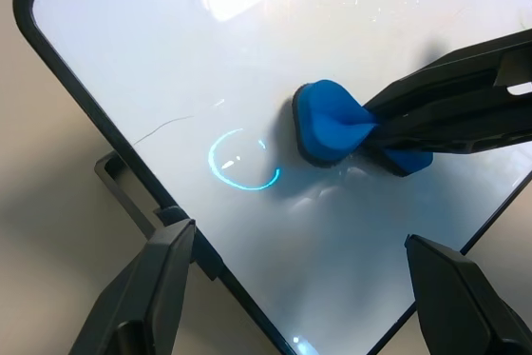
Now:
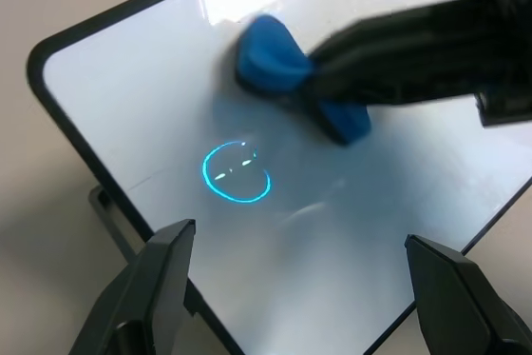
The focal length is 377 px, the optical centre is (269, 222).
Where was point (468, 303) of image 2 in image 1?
on the gripper
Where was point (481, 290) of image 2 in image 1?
on the gripper
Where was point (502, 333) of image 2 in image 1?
on the gripper
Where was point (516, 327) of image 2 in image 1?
on the gripper
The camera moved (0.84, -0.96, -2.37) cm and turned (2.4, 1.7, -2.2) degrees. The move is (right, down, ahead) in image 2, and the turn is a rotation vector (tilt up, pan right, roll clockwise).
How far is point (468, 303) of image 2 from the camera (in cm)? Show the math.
Same point in image 1: it moves with the camera, so can't triangulate
Estimated depth ~ 8.8 cm
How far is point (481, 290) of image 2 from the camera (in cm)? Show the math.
Same point in image 1: it moves with the camera, so can't triangulate
Estimated depth ~ 8.9 cm
